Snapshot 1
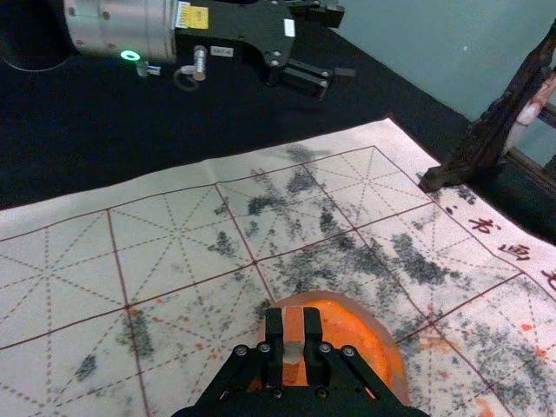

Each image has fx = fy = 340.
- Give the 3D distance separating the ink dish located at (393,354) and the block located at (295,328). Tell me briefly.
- Around 4.1 inches, point to point.
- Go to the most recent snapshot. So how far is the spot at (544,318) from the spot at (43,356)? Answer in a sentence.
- I get 13.6 inches.
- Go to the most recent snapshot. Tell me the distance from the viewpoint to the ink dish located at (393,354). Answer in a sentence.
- The ink dish located at (393,354) sits about 8.4 inches away.
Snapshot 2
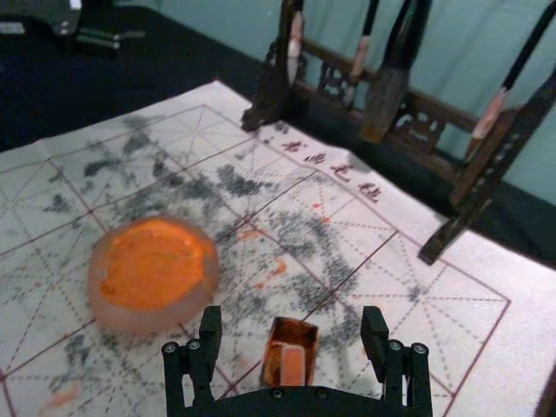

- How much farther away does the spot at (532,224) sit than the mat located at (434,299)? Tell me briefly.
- 2.5 inches farther.
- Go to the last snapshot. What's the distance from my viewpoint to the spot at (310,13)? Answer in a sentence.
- That's 18.5 inches.
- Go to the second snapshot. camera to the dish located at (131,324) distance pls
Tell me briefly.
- Maybe 8.7 inches.
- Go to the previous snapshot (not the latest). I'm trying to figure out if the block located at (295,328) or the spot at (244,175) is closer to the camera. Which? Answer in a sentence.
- I'd say the block located at (295,328).
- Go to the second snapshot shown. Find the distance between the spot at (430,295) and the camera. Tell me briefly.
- Roughly 10.4 inches.
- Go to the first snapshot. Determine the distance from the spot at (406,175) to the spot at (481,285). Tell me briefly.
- Approximately 5.5 inches.
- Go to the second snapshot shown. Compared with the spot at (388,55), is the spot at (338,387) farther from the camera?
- no
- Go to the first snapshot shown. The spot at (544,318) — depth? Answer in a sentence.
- The spot at (544,318) sits about 9.8 inches away.
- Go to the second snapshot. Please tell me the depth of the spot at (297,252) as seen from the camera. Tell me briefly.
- Approximately 11.1 inches.
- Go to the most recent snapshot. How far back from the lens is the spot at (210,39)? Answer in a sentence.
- I'd estimate 24.6 inches.
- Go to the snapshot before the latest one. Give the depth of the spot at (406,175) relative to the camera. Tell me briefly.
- Around 14.5 inches.
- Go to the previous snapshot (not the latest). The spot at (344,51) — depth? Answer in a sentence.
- I'd say 23.3 inches.
